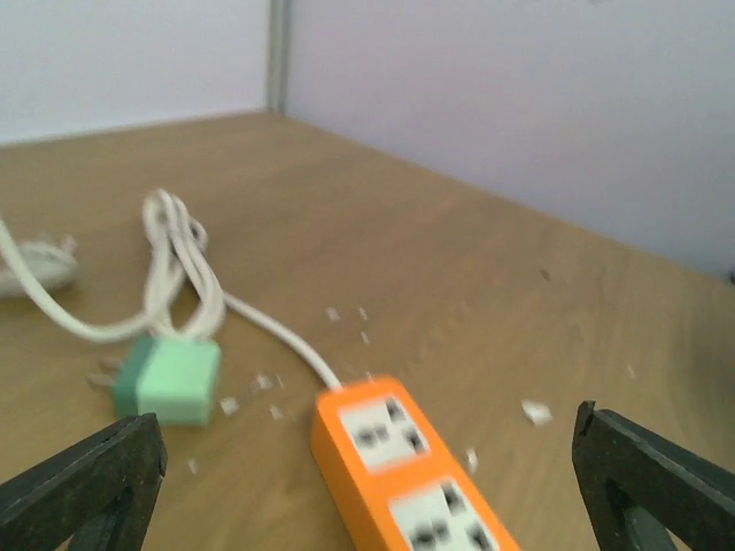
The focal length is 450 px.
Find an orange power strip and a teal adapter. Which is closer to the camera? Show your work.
Orange power strip: pixel (404, 496), depth ≈ 18.4 cm
Teal adapter: pixel (167, 379), depth ≈ 22.1 cm
Compare the depths: 18.4 < 22.1
Closer to the camera: orange power strip
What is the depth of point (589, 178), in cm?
55.3
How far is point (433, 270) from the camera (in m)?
0.400
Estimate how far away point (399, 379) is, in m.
0.282
